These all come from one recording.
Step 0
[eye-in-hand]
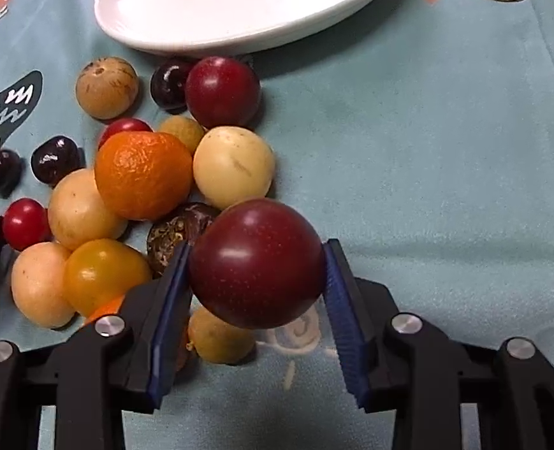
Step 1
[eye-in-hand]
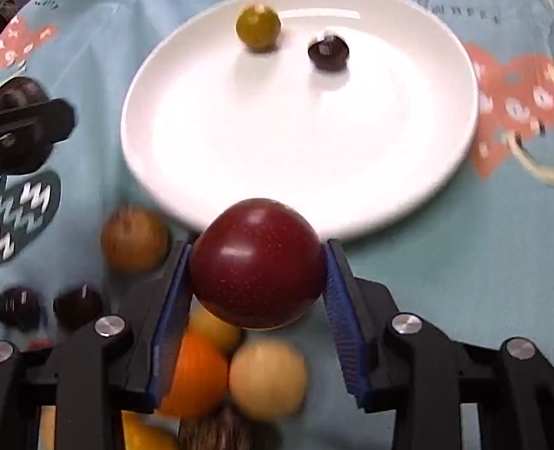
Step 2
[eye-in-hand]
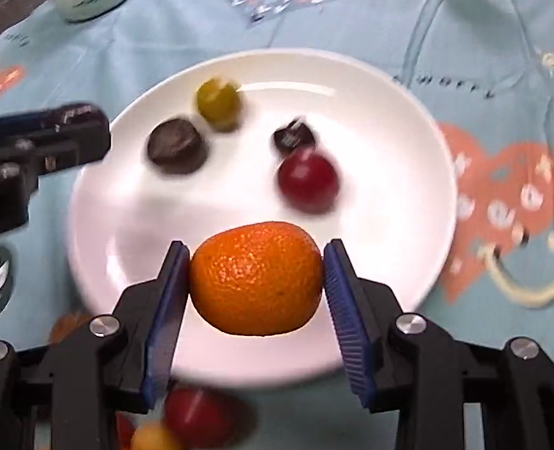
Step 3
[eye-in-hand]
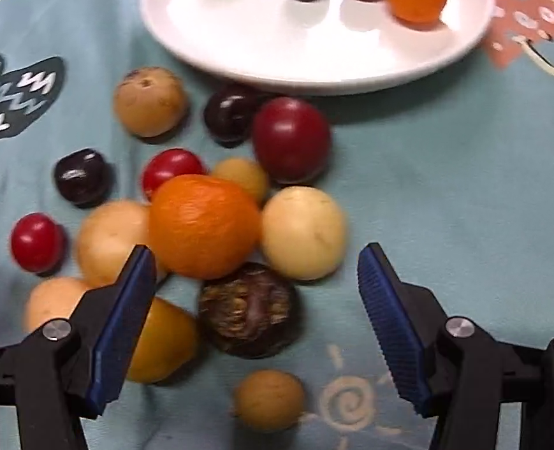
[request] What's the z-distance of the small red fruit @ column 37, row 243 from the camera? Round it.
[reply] Depth: 17 centimetres.
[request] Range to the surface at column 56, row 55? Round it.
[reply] Its depth is about 27 centimetres.
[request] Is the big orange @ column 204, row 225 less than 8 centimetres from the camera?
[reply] Nope
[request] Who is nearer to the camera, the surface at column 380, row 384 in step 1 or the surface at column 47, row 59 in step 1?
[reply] The closer one is the surface at column 380, row 384 in step 1.
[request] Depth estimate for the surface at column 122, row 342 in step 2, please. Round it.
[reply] It's about 8 centimetres away.
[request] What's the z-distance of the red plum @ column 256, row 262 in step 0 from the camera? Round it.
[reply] Roughly 11 centimetres from the viewpoint.
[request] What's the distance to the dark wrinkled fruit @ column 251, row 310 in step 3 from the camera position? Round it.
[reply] Somewhere near 15 centimetres.
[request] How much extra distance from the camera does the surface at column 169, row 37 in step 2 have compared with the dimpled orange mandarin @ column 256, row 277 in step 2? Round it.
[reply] About 29 centimetres.
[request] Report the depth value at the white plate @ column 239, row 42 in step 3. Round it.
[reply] Estimated at 24 centimetres.
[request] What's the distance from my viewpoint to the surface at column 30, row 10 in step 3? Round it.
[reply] Somewhere near 31 centimetres.
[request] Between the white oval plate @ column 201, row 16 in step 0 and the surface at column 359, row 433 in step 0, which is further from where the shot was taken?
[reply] That would be the white oval plate @ column 201, row 16 in step 0.
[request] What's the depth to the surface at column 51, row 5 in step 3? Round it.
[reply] Approximately 30 centimetres.
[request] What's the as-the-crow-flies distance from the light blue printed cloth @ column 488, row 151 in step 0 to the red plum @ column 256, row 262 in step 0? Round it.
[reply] ~13 centimetres
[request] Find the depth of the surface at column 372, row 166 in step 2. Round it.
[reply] That's 27 centimetres.
